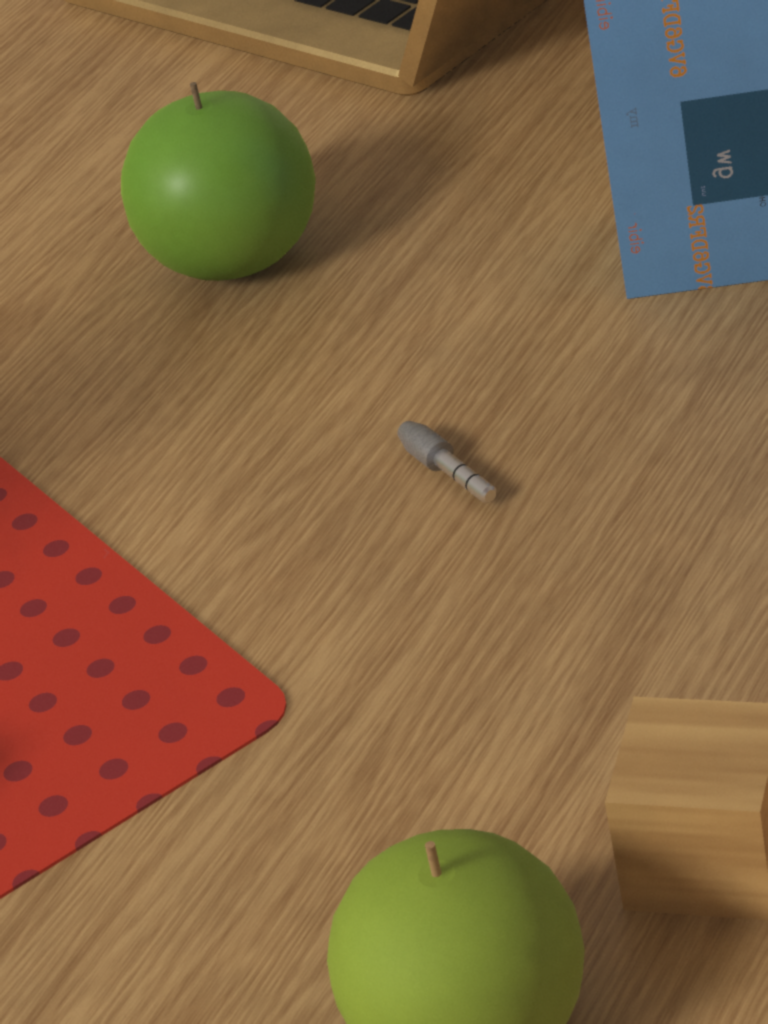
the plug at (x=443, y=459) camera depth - 88.5 centimetres
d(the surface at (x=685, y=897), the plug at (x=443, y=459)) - 21.7 centimetres
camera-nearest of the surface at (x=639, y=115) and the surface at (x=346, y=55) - the surface at (x=639, y=115)
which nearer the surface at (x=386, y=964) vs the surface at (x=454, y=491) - the surface at (x=386, y=964)
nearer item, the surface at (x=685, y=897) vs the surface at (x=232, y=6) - the surface at (x=685, y=897)
